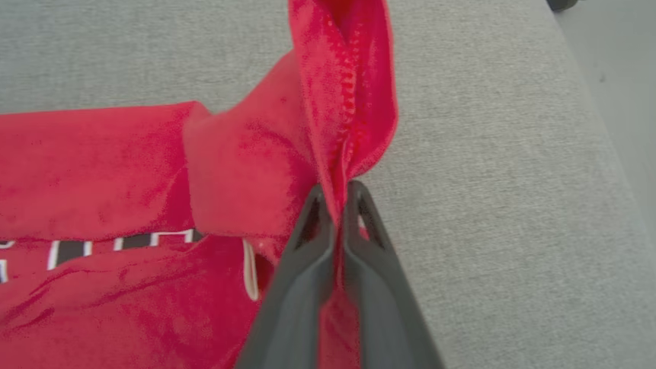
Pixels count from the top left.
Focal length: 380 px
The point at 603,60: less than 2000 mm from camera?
Yes
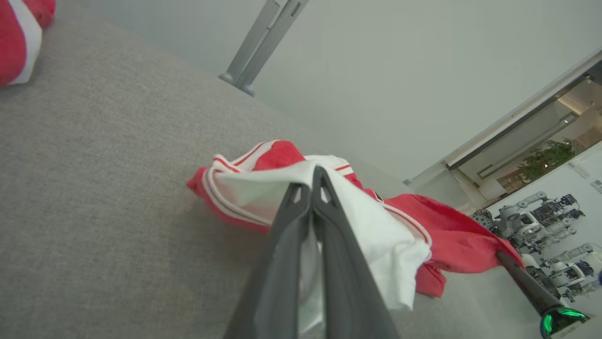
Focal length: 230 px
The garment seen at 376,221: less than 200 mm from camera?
Yes
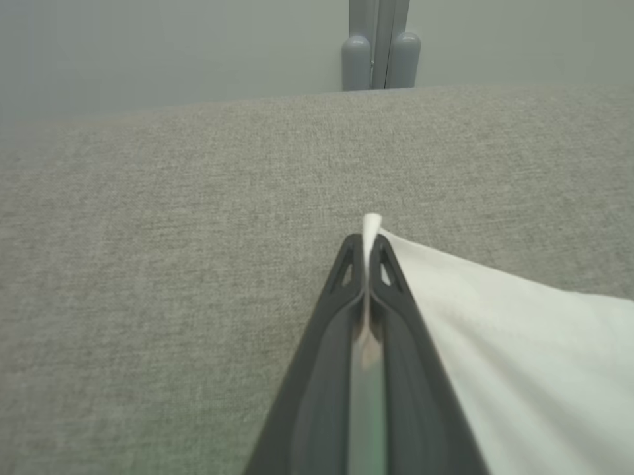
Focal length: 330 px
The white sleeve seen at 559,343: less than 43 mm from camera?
No
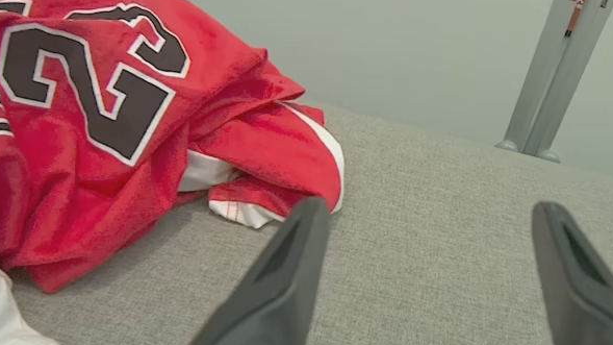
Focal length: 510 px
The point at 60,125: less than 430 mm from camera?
Yes
